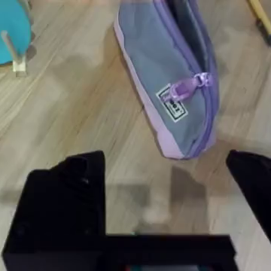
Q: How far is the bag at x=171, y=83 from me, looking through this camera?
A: Close to 29.5 cm.
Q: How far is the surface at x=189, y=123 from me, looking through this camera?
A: Close to 29.7 cm.
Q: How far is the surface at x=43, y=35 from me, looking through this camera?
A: Close to 36.8 cm.
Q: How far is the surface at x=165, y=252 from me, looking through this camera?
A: Close to 9.0 cm.
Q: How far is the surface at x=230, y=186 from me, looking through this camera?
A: Close to 34.9 cm.
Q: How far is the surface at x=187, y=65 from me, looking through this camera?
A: Close to 27.9 cm.
